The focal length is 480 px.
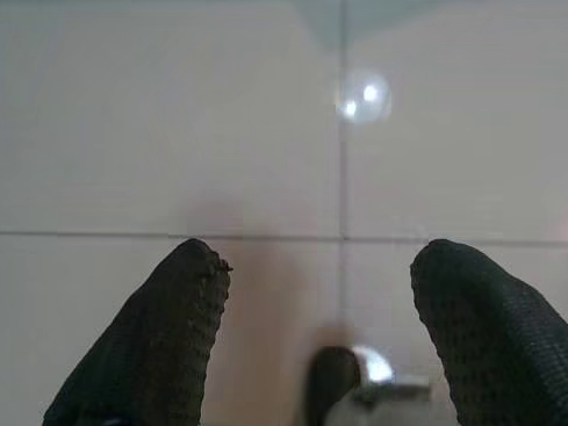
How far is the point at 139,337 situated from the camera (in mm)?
68

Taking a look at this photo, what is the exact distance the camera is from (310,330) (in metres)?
0.62

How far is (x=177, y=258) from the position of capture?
93 mm

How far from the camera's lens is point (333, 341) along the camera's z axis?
1.994ft

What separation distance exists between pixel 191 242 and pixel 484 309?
5.9 cm

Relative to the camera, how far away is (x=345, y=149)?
681 mm

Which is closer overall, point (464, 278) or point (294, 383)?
point (464, 278)

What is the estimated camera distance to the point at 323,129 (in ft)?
2.26

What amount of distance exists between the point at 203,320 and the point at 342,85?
0.67m

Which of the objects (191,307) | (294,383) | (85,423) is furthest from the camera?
(294,383)

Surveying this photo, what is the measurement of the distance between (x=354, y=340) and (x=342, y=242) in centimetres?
13.4

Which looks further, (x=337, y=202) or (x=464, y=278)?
(x=337, y=202)

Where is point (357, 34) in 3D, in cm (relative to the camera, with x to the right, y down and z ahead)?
(11.4, -27.7, 73.9)

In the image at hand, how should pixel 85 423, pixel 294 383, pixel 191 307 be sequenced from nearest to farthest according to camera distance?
pixel 85 423
pixel 191 307
pixel 294 383

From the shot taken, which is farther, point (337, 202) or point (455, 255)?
point (337, 202)

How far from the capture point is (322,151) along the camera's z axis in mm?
678

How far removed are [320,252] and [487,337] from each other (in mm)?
577

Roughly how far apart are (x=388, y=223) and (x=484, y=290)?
587 millimetres

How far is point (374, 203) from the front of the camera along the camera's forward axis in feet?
2.16

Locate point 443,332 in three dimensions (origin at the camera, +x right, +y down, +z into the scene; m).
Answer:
(0.031, 0.023, 0.089)

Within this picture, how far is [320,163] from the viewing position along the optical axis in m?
0.67

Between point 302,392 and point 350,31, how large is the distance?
0.54 metres

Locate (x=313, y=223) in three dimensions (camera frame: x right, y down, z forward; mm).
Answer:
(40, 15, 654)
